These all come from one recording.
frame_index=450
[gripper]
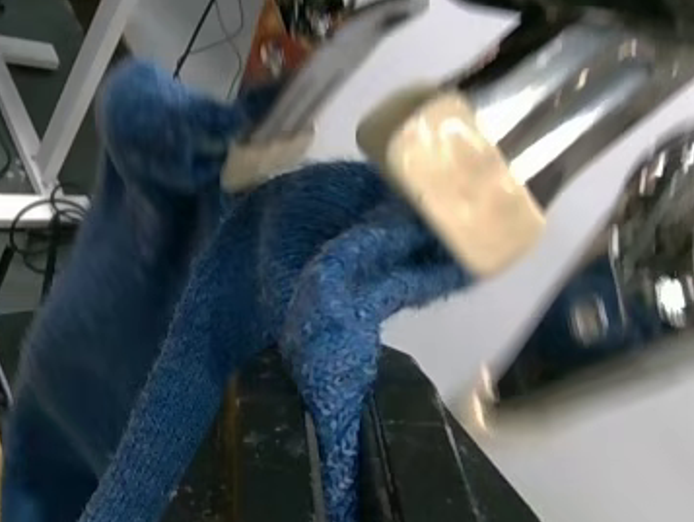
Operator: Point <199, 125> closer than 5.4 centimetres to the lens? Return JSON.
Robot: {"answer": false}
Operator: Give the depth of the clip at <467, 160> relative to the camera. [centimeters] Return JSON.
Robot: {"answer_cm": 8.9}
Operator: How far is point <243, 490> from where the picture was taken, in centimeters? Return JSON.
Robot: {"answer_cm": 6.5}
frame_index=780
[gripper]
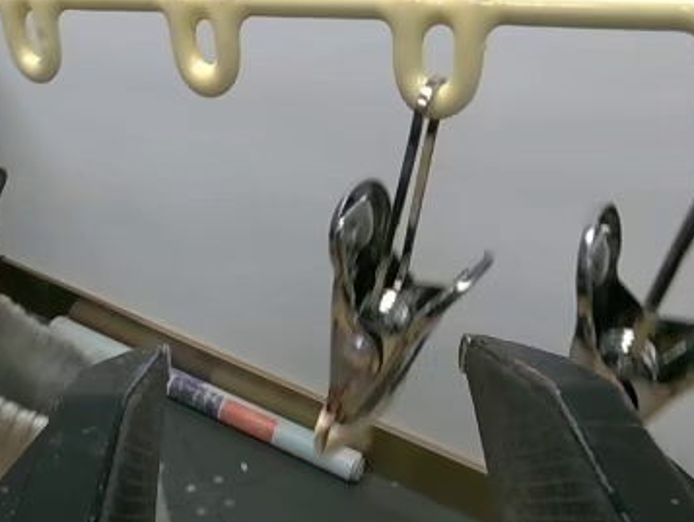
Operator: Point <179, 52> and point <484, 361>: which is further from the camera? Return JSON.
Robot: {"answer": "point <179, 52>"}
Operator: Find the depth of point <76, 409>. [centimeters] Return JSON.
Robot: {"answer_cm": 7.7}
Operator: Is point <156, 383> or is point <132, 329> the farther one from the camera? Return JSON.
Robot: {"answer": "point <132, 329>"}
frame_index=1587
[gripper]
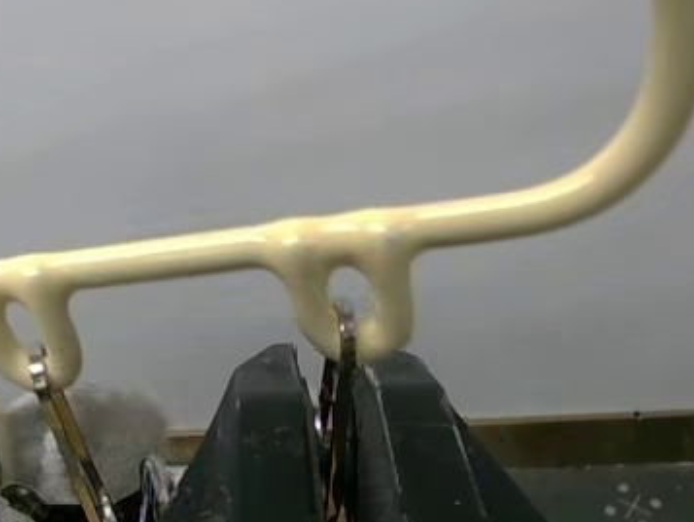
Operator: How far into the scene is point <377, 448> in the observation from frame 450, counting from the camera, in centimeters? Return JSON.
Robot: {"answer_cm": 7.1}
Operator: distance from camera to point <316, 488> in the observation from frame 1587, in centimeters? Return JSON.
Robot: {"answer_cm": 6.9}
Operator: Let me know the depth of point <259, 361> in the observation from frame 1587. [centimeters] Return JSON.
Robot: {"answer_cm": 8.6}
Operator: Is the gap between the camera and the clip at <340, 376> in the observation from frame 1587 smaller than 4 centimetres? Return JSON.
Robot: {"answer": false}
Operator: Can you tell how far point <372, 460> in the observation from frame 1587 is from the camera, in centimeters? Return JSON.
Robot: {"answer_cm": 7.7}
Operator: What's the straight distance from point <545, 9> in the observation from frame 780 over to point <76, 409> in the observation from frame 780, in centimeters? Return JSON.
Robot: {"answer_cm": 9.7}
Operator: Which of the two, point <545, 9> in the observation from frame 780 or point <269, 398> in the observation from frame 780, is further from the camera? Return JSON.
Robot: {"answer": "point <269, 398> in the observation from frame 780"}
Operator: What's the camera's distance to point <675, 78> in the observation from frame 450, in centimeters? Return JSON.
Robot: {"answer_cm": 9.2}
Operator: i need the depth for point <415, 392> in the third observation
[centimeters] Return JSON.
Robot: {"answer_cm": 8.1}
